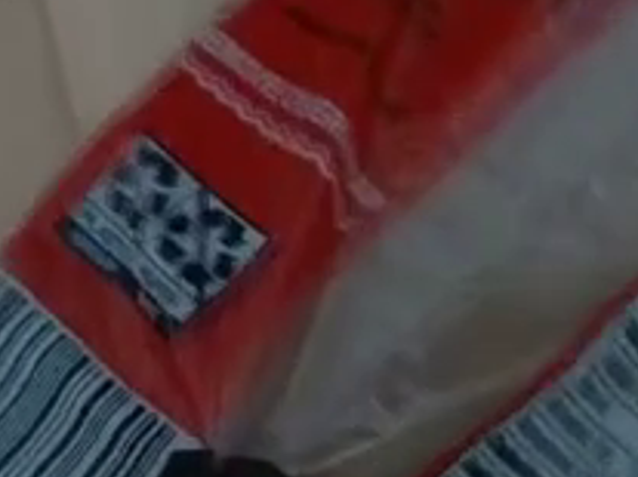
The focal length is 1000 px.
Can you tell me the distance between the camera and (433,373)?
0.13 meters

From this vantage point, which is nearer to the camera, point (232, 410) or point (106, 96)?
point (232, 410)

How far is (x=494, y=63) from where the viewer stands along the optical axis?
0.14 meters

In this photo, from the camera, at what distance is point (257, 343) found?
0.425ft

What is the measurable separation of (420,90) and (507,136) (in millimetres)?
13

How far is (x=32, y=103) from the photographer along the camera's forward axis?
0.15m

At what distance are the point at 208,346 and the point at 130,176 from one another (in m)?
0.03

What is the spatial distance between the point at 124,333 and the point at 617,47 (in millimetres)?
75

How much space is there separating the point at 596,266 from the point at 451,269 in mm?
19

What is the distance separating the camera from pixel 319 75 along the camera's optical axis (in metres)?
0.14

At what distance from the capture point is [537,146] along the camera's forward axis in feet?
0.46

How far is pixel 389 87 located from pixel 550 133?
22mm

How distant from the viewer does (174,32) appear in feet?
0.52

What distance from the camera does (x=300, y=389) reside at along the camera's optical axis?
130mm

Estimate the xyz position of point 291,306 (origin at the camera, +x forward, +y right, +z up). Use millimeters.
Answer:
(131, -4, -9)

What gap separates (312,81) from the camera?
13.6cm

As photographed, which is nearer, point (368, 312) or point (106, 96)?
point (368, 312)

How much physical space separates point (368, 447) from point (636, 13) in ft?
0.22

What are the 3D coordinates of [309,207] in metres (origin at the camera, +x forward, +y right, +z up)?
(0.133, -0.002, 0.004)

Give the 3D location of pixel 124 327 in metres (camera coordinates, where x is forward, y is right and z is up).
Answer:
(0.127, -0.025, -0.012)
